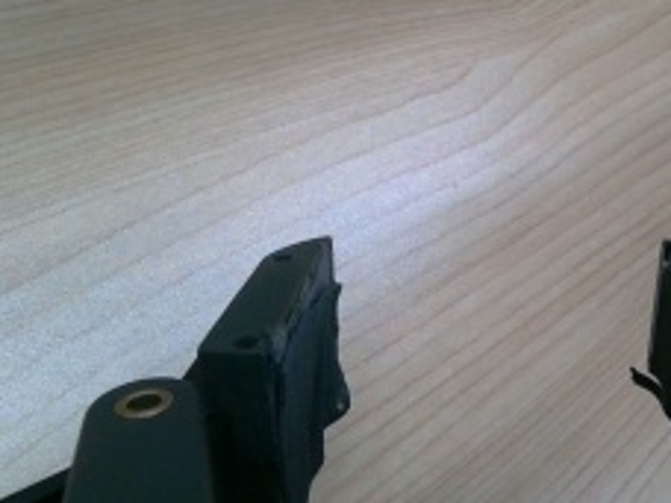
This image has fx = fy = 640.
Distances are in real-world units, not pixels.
line length pixel (219, 63) to pixel (204, 27): 0.4 inches
d(pixel (60, 363), pixel (222, 36)): 3.5 inches
d(pixel (42, 442), pixel (542, 110)): 6.2 inches
pixel (542, 110) z-depth: 7.6 inches
which farther pixel (222, 36) vs pixel (531, 480): pixel (222, 36)
